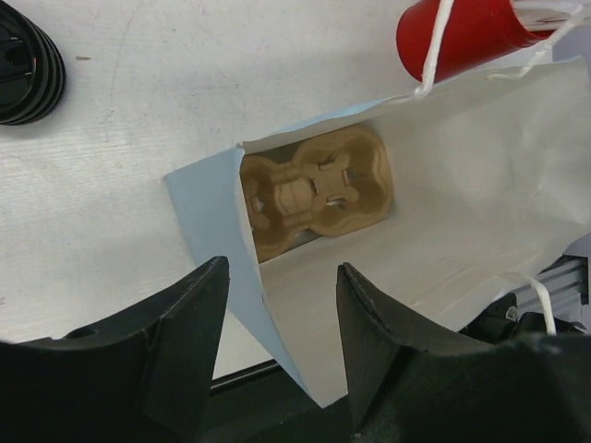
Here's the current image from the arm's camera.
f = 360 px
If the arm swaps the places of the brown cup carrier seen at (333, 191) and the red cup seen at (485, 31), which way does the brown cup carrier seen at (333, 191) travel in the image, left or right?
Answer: right
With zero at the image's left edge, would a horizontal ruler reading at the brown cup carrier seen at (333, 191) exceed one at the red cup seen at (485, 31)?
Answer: no
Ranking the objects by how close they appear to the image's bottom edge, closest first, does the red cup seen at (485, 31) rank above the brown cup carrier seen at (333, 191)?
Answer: no
